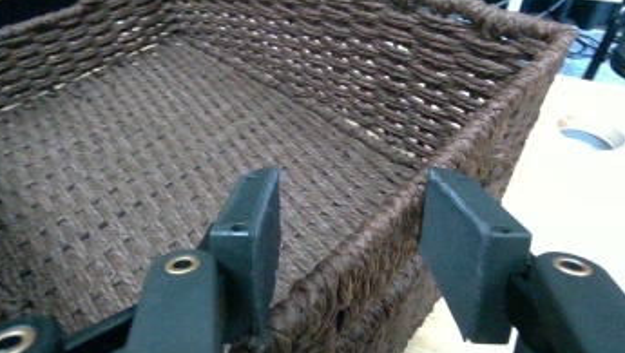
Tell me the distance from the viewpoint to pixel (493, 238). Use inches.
It's 2.7 inches away.
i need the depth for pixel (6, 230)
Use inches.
It's about 10.0 inches away.
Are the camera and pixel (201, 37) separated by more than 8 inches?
yes
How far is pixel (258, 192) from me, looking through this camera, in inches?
Roughly 3.4 inches.
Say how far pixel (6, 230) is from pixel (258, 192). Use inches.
That's roughly 9.9 inches.
